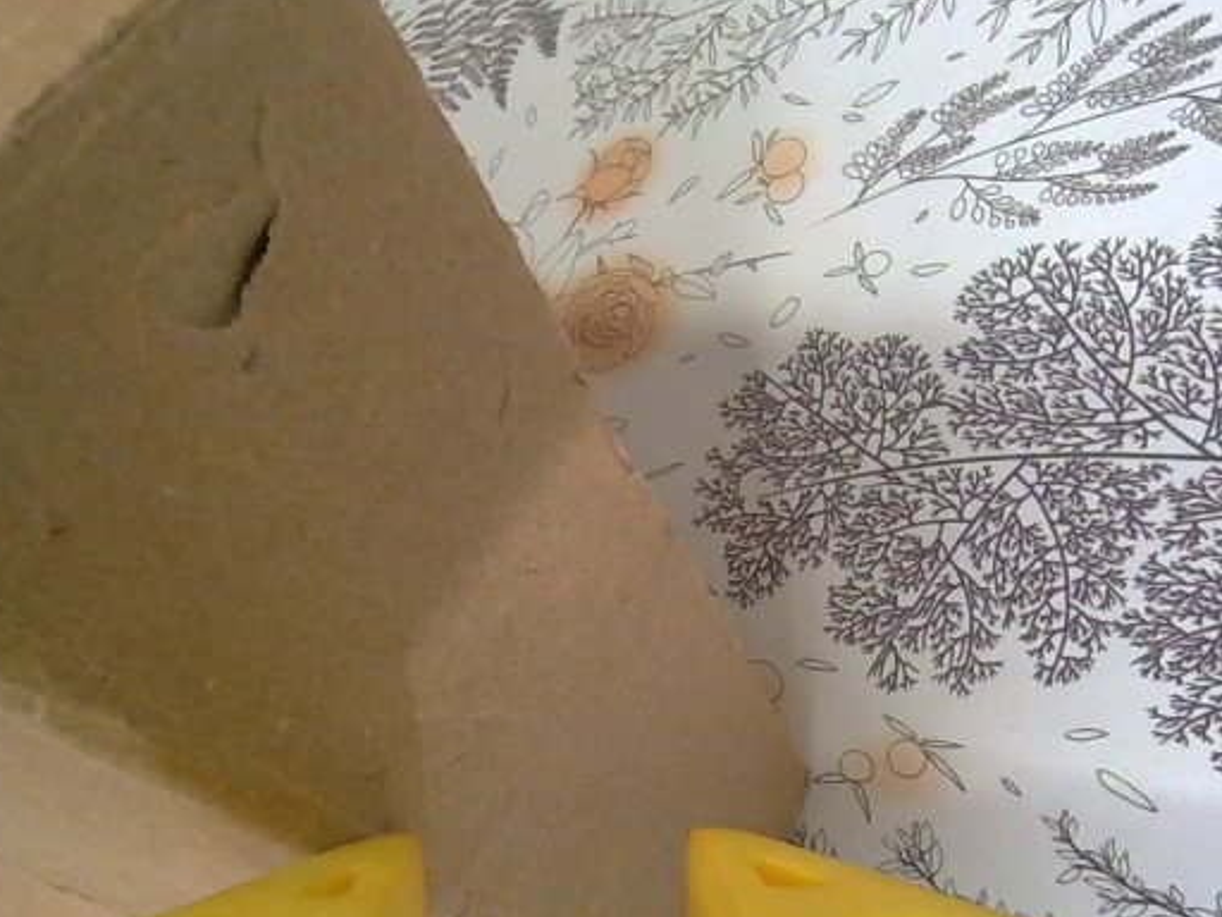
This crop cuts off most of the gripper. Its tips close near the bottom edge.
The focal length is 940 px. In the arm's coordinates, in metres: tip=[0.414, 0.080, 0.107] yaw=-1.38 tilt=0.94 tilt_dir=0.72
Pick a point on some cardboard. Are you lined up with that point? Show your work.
Cardboard: pixel (220, 540)
Where the gripper would land if it went straight down: (845, 857)
Gap right in the image ≈ -0.005 m
Gap up in the image ≈ 0.025 m
Image right, in the arm's axes = (cos(yaw), sin(yaw)) = (cos(-1.38), sin(-1.38)) = (0.190, -0.982)
Image up, in the arm's axes = (-sin(yaw), cos(yaw)) = (0.982, 0.190)
Move = gap right × image right + gap up × image up = -0.005 × (0.190, -0.982) + 0.025 × (0.982, 0.190) = (0.024, 0.010) m
Target = tip + move = (0.414, 0.080) + (0.024, 0.010) = (0.438, 0.090) m
Length of the move = √(0.024² + 0.010²) = 0.026 m
Lined up (within 0.02 m)? 0.026 ≥ 0.02, so no
